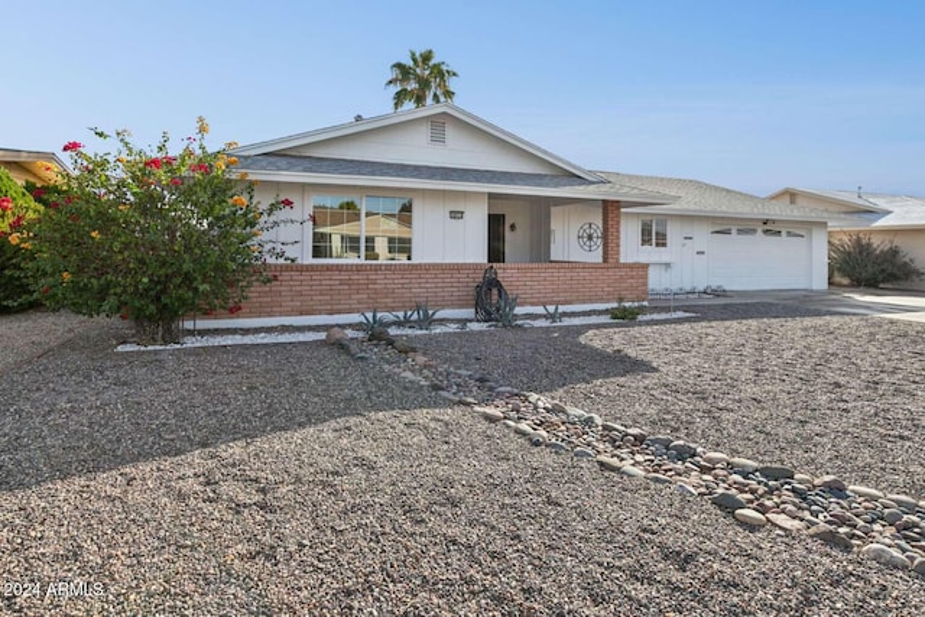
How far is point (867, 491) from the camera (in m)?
3.635
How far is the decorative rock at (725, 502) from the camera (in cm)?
343.8
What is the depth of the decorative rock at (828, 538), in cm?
306.2
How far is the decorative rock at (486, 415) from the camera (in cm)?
514.1
